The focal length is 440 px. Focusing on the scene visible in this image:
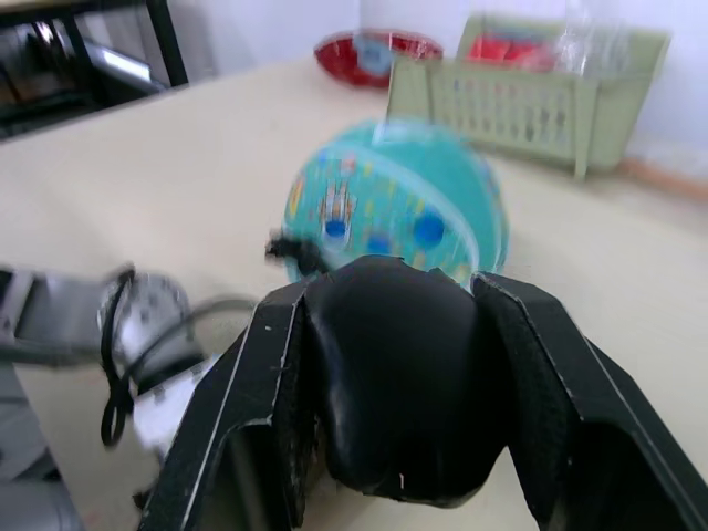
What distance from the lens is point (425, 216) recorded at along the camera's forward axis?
275 mm

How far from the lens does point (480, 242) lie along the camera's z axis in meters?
0.288

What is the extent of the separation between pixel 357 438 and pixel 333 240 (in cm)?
22.7

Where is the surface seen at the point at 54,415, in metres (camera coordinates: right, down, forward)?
(-0.228, 0.116, 0.323)

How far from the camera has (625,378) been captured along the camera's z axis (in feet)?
0.199

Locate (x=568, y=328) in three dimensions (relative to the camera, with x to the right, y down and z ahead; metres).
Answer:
(0.033, 0.010, 0.067)

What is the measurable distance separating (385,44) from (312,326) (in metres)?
0.857

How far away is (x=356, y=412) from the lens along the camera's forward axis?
0.065m

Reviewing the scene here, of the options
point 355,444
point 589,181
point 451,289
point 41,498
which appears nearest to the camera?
point 355,444

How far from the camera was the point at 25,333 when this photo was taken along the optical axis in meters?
0.266

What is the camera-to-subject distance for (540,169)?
553mm

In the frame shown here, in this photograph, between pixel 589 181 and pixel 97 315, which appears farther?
pixel 589 181

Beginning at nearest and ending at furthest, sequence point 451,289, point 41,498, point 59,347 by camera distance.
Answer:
1. point 451,289
2. point 59,347
3. point 41,498

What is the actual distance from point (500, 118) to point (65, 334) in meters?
0.511

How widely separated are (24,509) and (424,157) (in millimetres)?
489

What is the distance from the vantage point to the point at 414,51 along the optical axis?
2.693 ft

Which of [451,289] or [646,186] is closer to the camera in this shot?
[451,289]

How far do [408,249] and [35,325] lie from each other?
9.49 inches

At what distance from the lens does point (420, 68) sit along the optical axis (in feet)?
1.823

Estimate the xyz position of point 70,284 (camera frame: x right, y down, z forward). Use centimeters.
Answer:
(-19.4, 1.5, 29.1)

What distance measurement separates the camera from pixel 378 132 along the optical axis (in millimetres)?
309

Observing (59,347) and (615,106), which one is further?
(615,106)

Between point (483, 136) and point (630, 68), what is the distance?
0.181m
